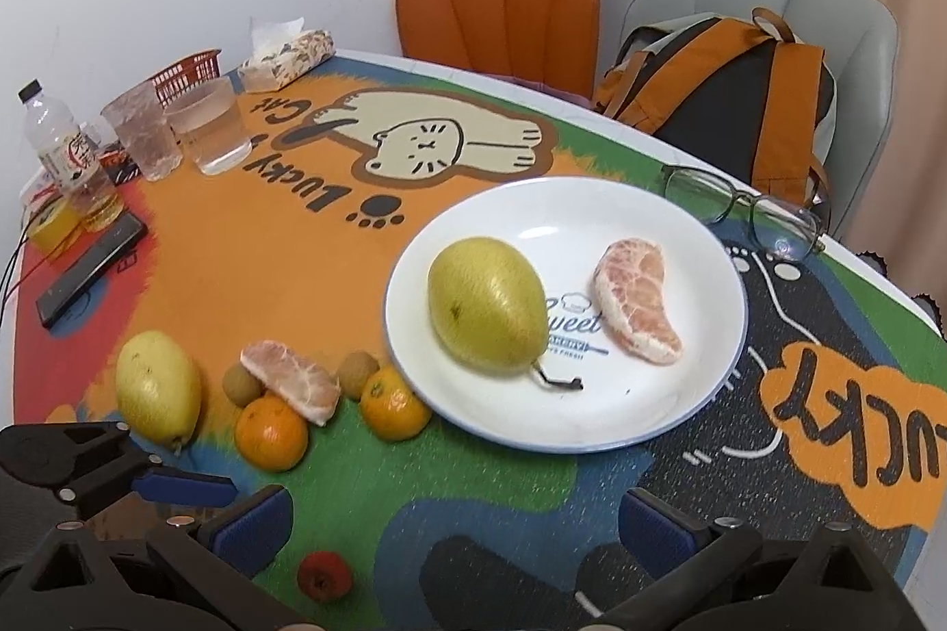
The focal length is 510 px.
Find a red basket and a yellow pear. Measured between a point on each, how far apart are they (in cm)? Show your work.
Red basket: pixel (185, 70), depth ~ 73.0 cm
Yellow pear: pixel (486, 306), depth ~ 25.2 cm
Gap in the image plane ~ 72.3 cm
Depth gap = 73.0 - 25.2 = 47.8 cm
Total distance = sqrt(gap in the image plane**2 + depth gap**2) = sqrt(72.3**2 + 47.8**2) = 86.7 cm
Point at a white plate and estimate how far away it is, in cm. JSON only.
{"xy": [575, 217], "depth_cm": 32.9}
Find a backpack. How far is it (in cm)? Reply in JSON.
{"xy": [733, 101], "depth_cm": 50.9}
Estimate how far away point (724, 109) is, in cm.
51.7
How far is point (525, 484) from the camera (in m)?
0.25
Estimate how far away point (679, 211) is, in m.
0.29
